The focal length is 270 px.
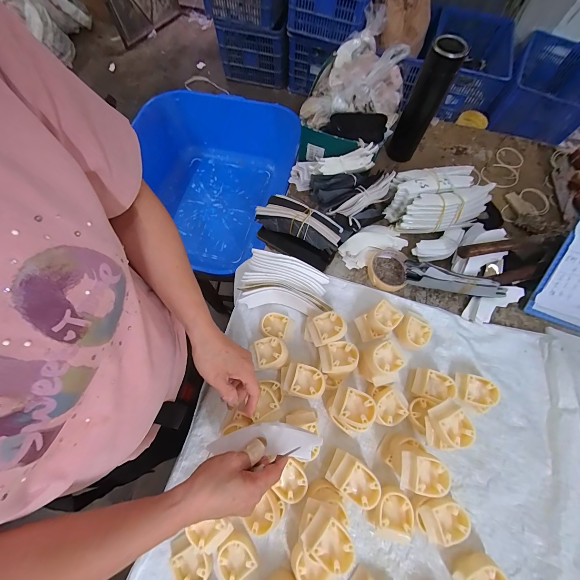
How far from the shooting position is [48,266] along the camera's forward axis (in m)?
0.156

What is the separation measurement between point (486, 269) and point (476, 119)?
0.934 m

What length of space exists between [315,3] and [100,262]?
174.3 cm

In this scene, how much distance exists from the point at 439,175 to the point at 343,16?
4.272 feet

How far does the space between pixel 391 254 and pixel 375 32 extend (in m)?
0.524

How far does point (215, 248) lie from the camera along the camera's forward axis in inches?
33.53

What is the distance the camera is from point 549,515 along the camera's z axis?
39.8cm

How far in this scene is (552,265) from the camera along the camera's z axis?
50.3 cm

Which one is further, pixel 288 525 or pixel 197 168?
pixel 197 168

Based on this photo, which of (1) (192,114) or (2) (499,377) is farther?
(1) (192,114)

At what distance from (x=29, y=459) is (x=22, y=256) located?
0.392 feet

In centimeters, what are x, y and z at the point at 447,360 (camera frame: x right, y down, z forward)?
(29.0, 12.9, 49.2)

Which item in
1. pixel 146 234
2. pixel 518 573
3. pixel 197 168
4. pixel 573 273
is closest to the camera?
pixel 146 234

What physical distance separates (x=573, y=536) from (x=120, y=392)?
62.9cm

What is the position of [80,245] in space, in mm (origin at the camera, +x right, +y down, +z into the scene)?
(-136, -29, 174)

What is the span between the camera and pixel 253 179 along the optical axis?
952mm

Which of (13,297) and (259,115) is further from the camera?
(259,115)

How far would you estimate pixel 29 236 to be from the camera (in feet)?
0.492

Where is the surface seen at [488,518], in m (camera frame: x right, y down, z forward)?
(0.300, 0.346, 0.404)

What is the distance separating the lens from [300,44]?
1480mm

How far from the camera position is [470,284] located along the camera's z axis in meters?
0.498

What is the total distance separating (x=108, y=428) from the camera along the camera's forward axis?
23.2 cm

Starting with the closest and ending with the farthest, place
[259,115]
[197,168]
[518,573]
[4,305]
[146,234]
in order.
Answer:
[4,305]
[146,234]
[518,573]
[259,115]
[197,168]
